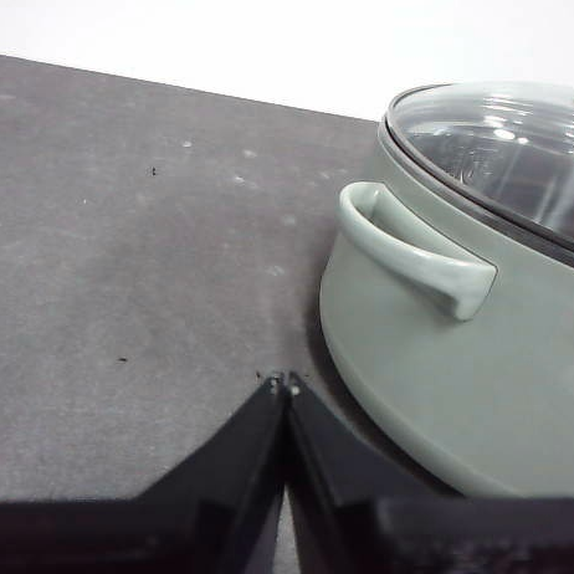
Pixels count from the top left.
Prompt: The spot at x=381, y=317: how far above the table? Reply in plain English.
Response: It's 2.6 inches up.

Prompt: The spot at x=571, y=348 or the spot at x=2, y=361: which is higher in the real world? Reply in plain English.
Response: The spot at x=571, y=348 is higher.

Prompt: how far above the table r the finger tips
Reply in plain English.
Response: The tips are 4.8 inches up.

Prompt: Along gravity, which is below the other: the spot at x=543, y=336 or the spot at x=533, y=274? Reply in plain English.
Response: The spot at x=543, y=336 is lower.

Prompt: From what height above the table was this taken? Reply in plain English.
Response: It's 8.5 inches up.

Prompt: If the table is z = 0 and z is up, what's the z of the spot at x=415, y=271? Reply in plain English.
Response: Its height is 4.4 inches.

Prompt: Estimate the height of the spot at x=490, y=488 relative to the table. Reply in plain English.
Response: Its height is 1.1 inches.

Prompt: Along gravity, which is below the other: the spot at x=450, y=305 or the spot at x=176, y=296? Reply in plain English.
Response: The spot at x=176, y=296 is lower.

